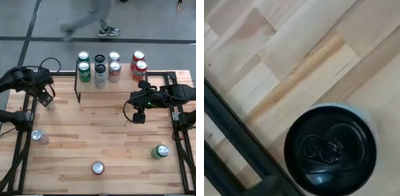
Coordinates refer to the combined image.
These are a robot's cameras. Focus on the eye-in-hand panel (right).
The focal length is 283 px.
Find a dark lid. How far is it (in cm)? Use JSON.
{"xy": [330, 151], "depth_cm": 16.4}
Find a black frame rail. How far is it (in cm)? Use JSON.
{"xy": [218, 112], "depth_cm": 32.6}
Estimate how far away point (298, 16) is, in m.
0.309
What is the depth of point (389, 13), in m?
0.290
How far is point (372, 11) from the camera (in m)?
0.293
